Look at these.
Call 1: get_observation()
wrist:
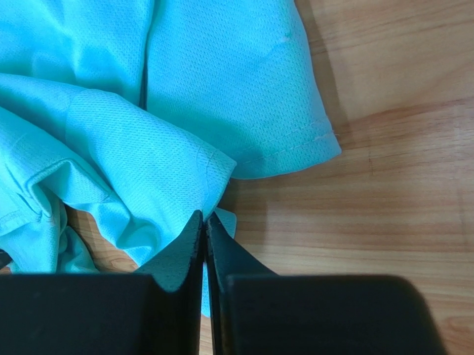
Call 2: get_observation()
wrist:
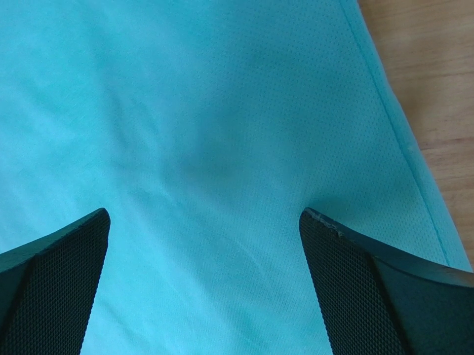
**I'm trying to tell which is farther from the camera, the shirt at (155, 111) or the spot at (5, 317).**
The shirt at (155, 111)

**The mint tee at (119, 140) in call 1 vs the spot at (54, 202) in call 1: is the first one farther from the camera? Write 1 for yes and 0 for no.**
0

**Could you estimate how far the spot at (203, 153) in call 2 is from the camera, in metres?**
About 0.16 m

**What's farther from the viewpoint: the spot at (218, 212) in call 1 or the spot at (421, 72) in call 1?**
The spot at (218, 212) in call 1

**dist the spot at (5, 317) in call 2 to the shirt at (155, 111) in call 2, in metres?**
About 0.11 m

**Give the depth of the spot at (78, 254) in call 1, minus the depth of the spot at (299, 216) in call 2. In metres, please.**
0.09 m

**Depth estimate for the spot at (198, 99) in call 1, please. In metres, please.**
About 0.15 m

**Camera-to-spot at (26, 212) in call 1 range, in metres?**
About 0.22 m

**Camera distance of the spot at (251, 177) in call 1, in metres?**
About 0.15 m

